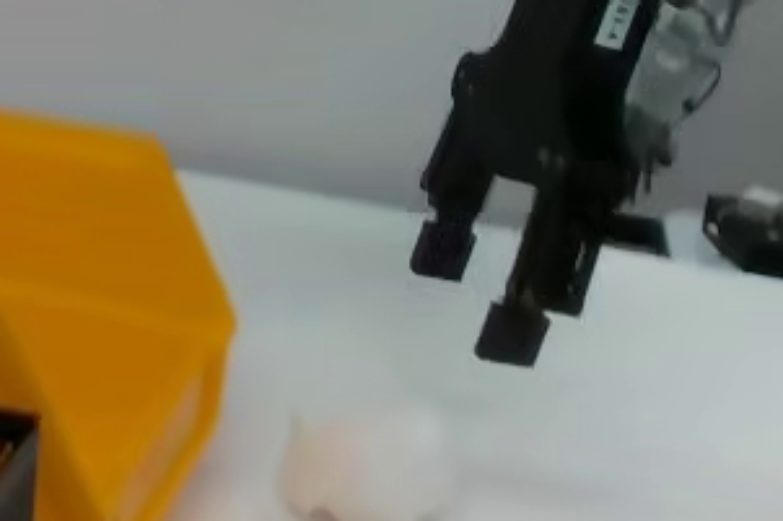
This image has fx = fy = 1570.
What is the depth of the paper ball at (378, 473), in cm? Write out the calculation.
Real size ≈ 6.0 cm
Endpoints: (280, 479), (454, 470)
Apparent size = √((454 − 280)² + (479 − 470)²) = 174 px
Depth = focal length × real size ÷ apparent size = 1570 × 6.0 ÷ 174 = 54.1 cm
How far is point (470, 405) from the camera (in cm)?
63.6
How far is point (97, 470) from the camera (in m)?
0.537
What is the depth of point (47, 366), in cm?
54.3
